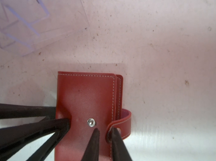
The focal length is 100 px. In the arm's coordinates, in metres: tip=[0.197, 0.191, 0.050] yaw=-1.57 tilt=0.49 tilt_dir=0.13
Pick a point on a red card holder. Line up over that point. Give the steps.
Red card holder: pixel (86, 98)
Going straight down, the gripper lands at: (104, 124)
Error right in the picture ≈ -0.021 m
Error up in the picture ≈ 0.027 m
Picture right, in the arm's axes = (cos(yaw), sin(yaw)) = (cos(-1.57), sin(-1.57)) = (0.001, -1.000)
Picture up, in the arm's axes = (-sin(yaw), cos(yaw)) = (1.000, 0.001)
Move = error right × picture right + error up × picture up = -0.021 × (0.001, -1.000) + 0.027 × (1.000, 0.001) = (0.027, 0.021) m
Goal = tip + move = (0.197, 0.191) + (0.027, 0.021) = (0.224, 0.212) m
Distance to move = √(0.027² + 0.021²) = 0.034 m
Already lined up (within 0.02 m)? 0.034 ≥ 0.02, so no
